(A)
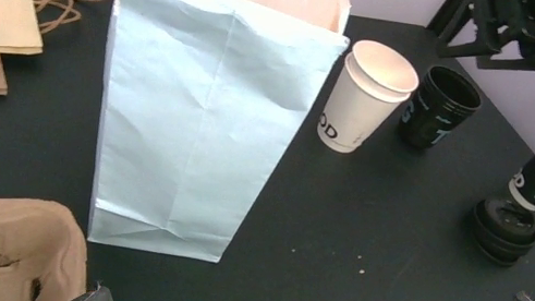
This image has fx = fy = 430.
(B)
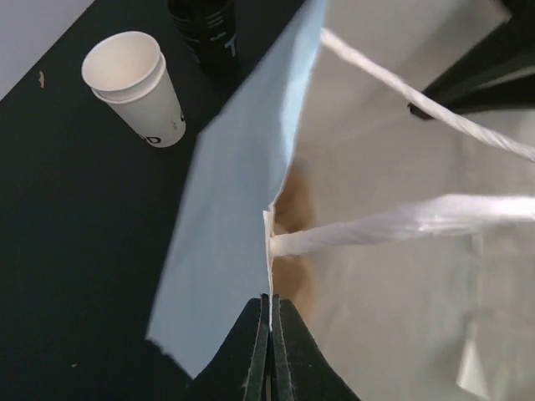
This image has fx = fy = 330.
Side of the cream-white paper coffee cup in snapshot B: left.
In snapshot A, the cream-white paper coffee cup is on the right.
